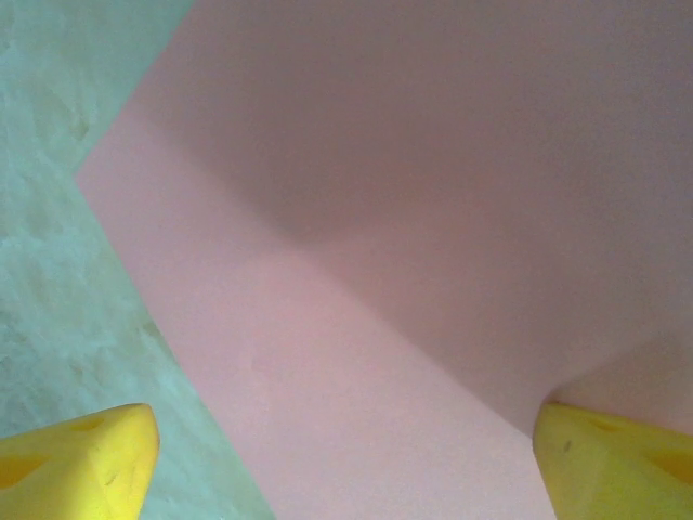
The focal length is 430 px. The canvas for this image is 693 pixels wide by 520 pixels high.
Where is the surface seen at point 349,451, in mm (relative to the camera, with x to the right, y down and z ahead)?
(1, 58, 131)

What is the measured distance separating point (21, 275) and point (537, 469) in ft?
0.816

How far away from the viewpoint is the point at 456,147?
80 millimetres

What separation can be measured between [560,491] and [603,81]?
7.7cm

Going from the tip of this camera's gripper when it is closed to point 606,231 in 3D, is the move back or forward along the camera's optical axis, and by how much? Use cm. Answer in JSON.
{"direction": "back", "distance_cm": 2.1}

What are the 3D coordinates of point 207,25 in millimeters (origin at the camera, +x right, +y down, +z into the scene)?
(-33, -56, 99)

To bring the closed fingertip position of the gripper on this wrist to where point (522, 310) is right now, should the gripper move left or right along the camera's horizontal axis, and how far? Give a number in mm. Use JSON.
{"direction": "right", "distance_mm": 35}

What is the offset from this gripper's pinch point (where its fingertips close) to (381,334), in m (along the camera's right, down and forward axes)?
(0.008, -0.018, 0.014)

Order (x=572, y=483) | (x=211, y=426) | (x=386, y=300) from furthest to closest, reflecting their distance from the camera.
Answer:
(x=211, y=426), (x=386, y=300), (x=572, y=483)

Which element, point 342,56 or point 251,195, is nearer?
point 342,56

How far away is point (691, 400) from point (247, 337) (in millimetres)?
112

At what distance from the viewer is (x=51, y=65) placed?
0.450 ft

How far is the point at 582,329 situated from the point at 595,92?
1.67 inches

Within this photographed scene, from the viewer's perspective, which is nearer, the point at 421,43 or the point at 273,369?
the point at 421,43

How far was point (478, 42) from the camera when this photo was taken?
0.072 meters

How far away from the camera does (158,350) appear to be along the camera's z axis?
0.171 metres

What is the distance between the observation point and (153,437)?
3.61 inches

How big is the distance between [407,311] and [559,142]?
4.8 centimetres

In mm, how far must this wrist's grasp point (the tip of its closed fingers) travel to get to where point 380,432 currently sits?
31

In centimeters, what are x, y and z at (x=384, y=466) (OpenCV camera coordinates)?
(1.1, 6.0, 12.5)

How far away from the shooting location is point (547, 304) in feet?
0.270

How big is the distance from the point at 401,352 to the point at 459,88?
0.062 metres

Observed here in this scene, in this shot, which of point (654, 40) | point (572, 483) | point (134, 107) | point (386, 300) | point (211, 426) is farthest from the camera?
point (211, 426)

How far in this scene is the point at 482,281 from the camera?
0.088 meters

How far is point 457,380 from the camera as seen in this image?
0.329 ft

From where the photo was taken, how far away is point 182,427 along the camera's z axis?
186 millimetres

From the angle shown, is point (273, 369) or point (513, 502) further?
point (273, 369)
